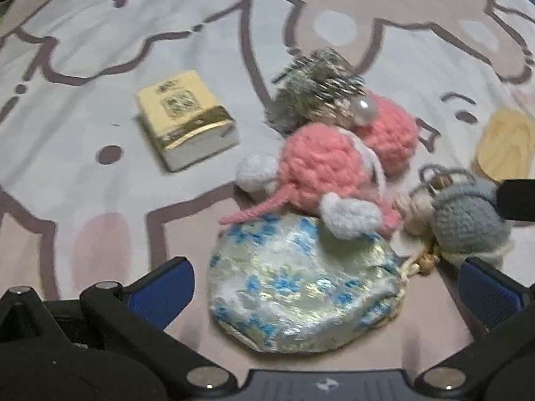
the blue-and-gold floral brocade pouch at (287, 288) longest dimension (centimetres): 10
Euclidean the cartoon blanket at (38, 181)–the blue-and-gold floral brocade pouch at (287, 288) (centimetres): 20
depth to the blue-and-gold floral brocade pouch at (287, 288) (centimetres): 19
